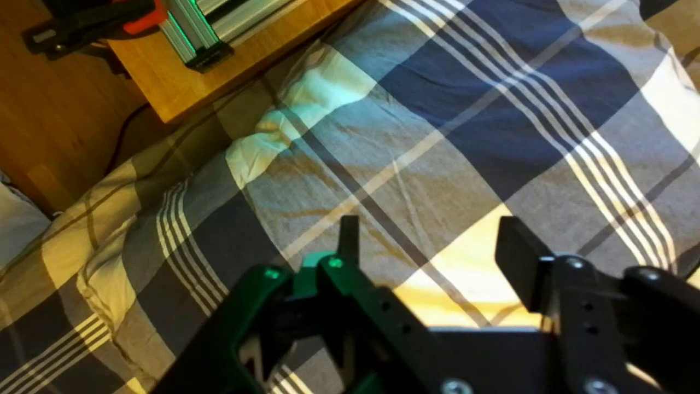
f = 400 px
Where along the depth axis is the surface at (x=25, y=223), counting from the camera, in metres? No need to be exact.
1.13 metres
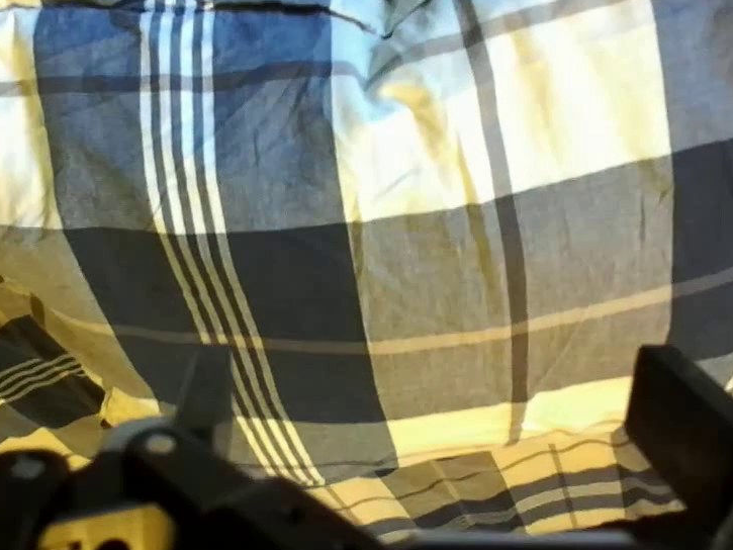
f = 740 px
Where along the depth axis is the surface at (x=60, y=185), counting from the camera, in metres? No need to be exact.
0.38 metres
